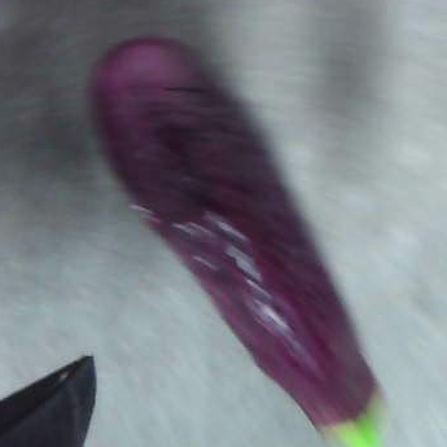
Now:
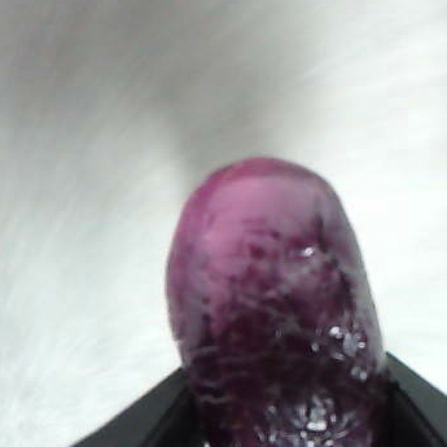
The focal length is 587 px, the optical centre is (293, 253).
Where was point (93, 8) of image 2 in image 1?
out of view
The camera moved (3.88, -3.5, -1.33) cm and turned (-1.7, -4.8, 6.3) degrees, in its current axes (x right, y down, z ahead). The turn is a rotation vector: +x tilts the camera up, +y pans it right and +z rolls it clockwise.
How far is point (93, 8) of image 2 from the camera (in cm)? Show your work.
In image 1: out of view, so can't triangulate
Depth by eye ~ 20.6 cm
